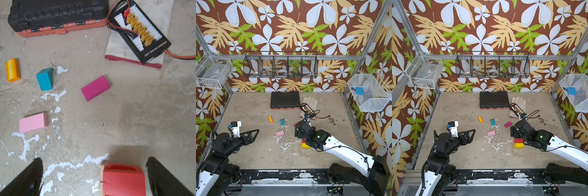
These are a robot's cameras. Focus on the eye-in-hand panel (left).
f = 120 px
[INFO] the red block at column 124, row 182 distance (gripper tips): 112 mm
